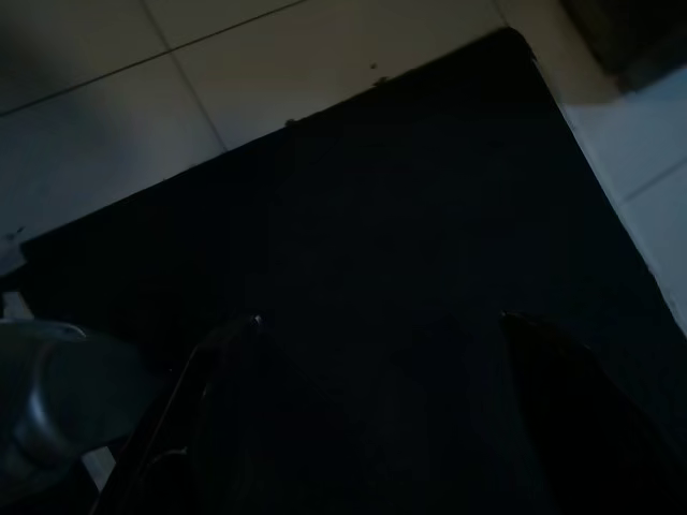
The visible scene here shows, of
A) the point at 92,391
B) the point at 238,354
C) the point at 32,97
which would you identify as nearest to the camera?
the point at 238,354

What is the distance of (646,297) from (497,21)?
0.56 m

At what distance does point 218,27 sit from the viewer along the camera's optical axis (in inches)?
27.41

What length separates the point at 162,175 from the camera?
648 mm

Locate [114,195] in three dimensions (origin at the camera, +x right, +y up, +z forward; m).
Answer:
(-0.331, 0.082, 0.631)

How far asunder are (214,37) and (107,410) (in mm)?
587

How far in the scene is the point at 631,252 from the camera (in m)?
0.77

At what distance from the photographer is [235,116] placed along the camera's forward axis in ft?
2.23

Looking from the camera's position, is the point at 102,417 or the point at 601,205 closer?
the point at 102,417

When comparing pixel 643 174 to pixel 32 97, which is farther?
pixel 643 174

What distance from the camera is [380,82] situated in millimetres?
739

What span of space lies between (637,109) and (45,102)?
102.0cm

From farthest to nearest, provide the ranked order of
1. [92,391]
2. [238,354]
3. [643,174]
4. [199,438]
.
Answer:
[643,174], [92,391], [238,354], [199,438]

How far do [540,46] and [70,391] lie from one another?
900 millimetres

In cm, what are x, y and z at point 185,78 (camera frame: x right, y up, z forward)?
(-24.5, 26.9, 67.5)

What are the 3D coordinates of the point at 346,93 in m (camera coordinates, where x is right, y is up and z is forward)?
(0.004, 0.263, 0.723)

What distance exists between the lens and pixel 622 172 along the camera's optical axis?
31.56 inches

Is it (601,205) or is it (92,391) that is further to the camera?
(601,205)

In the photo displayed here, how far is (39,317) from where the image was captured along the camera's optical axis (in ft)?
1.92

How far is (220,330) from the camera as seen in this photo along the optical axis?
0.10m

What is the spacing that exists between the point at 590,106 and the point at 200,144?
0.71m

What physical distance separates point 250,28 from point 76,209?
1.272ft

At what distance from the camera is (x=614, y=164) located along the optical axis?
0.80m
